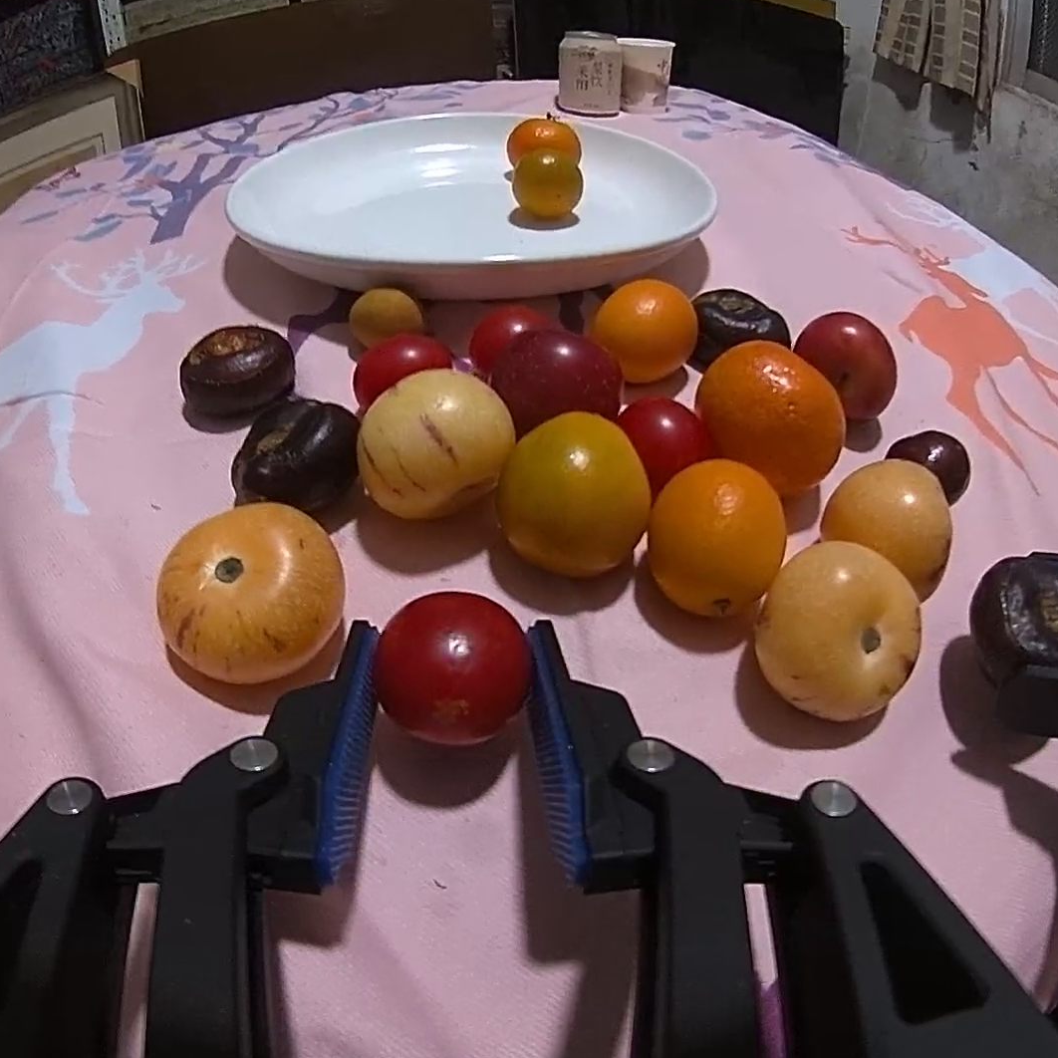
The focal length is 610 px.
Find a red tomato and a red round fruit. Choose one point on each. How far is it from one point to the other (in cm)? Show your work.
Red tomato: at (389, 362), depth: about 18.5 cm
Red round fruit: at (449, 671), depth: about 10.1 cm
Difference in the image plane: about 7.2 cm
Depth difference = 18.5 - 10.1 = 8.4 cm
Straight-line distance = sqrt(difference in the image plane^2 + depth difference^2) = sqrt(7.2^2 + 8.4^2) = 11.1 cm
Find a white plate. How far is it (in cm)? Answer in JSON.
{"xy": [410, 199], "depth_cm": 33.1}
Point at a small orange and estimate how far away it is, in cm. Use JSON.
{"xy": [770, 411], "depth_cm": 14.7}
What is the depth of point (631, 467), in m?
0.138
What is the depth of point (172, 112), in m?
1.096
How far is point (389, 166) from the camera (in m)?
0.362
